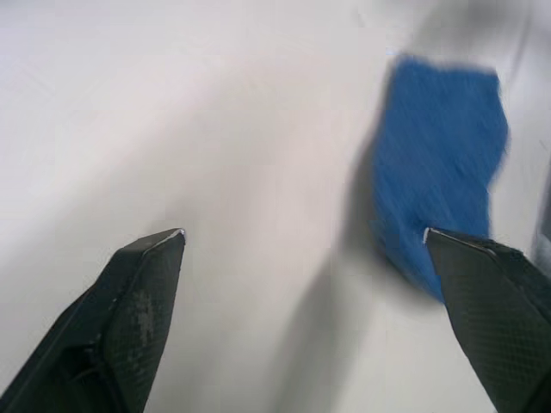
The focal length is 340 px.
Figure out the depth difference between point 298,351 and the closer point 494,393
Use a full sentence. Point 298,351 sits deeper in the scene than point 494,393, by 4.8 cm.
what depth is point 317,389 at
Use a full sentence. From the look of it, point 317,389 is 11.2 cm from the camera.
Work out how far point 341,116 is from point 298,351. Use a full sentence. Point 341,116 and point 298,351 sit about 11.3 cm from each other.
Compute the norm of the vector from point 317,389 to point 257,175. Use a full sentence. The 3D distance between point 317,389 and point 257,175 comes to 8.1 cm.
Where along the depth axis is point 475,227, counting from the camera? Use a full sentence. From the viewpoint of this photo, point 475,227 is 15.8 cm away.
